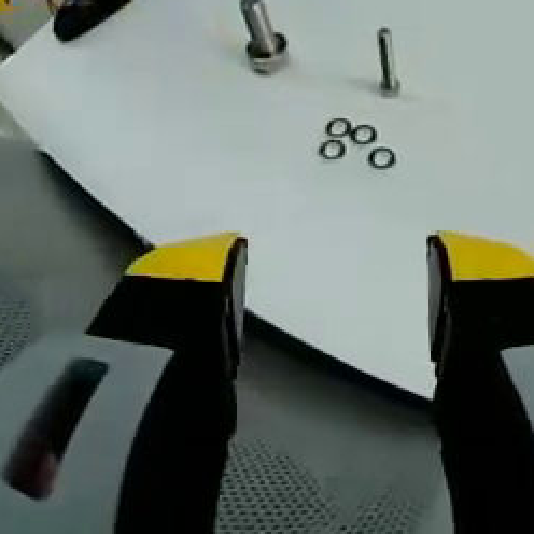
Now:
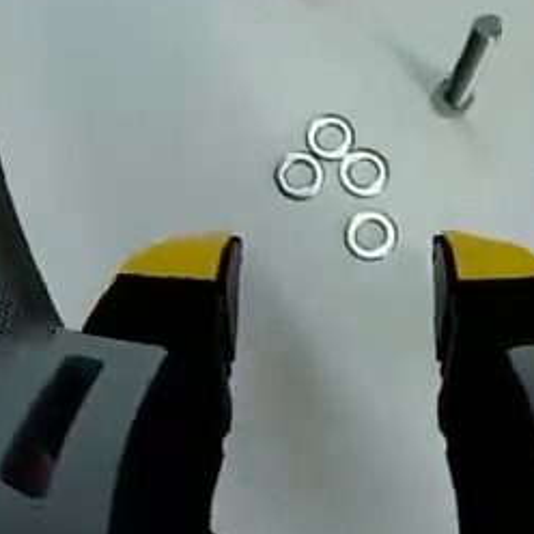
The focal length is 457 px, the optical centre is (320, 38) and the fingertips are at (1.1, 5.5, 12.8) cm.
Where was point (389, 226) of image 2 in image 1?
[389, 149]
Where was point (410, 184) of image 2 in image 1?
[388, 129]
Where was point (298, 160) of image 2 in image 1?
[327, 140]
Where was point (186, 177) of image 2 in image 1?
[270, 177]
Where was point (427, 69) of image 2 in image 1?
[368, 81]
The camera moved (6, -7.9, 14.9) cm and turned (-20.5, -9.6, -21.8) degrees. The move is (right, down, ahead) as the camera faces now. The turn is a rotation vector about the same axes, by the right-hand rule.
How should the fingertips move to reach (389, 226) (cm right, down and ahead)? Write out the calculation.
In image 1: (389, 149)
Lens distortion: significant, but it mostly cancels in the depth
Corrected for the turn = (389, 149) rotated by (20.5, 9.6, 21.8) degrees = (449, 20)
Disparity in y = 20 - 226 = -206 px
Pixels from centre = 20 - 38 = -18 px
Depth = (focal length · move down - pixels from centre · move ahead) / disparity = (457 · (-7.9) - (-18) · 14.9) / (-206) = (-3610.3 - (-268.2)) / (-206) = -3342.1 / (-206) = 16.2 cm
Right of the camera ≈ 2.6 cm
Down from the camera ≈ 7.2 cm
From the fingertips = (right, down, depth) - fingertips = (2.6, 7.2, 16.2) - (1.1, 5.5, 12.8) = (1.5, 1.7, 3.4) cm
Between the fingers? no
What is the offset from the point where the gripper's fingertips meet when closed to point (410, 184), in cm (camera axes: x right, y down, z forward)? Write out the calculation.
In image 1: (388, 129)
Lens distortion: small
Corrected for the turn = (388, 129) rotated by (20.5, 9.6, 21.8) degrees = (457, 2)
Disparity in y = 2 - 184 = -182 px
Pixels from centre = 2 - 38 = -36 px
Depth = (focal length · move down - pixels from centre · move ahead) / disparity = (457 · (-7.9) - (-36) · 14.9) / (-182) = (-3610.3 - (-536.4)) / (-182) = -3073.9 / (-182) = 16.9 cm
Right of the camera ≈ 3.5 cm
Down from the camera ≈ 5.7 cm
From the fingertips = (right, down, depth) - fingertips = (3.5, 5.7, 16.9) - (1.1, 5.5, 12.8) = (2.4, 0.2, 4.1) cm
Between the fingers? no
